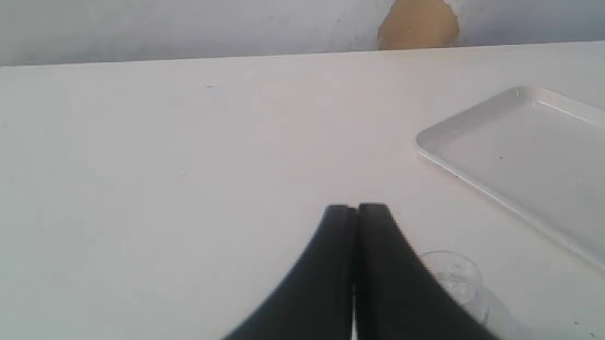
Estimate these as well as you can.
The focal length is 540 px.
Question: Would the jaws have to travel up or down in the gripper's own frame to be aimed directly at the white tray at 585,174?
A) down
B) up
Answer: A

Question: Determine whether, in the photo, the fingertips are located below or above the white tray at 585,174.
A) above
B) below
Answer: B

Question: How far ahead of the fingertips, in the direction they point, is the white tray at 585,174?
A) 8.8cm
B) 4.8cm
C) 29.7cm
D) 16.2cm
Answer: C

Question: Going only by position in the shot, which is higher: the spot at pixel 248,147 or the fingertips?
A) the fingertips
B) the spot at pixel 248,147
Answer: B

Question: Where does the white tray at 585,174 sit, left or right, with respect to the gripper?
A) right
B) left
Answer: A

